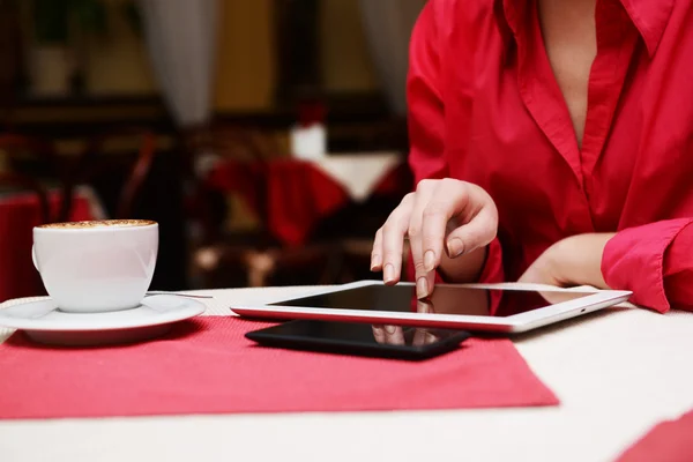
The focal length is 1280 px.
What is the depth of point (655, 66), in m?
1.23
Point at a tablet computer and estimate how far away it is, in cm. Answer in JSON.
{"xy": [442, 305], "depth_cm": 95.2}
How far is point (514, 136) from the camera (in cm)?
133.5
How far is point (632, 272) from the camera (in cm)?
105.0
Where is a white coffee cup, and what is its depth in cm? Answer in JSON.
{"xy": [96, 262], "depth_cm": 90.9}
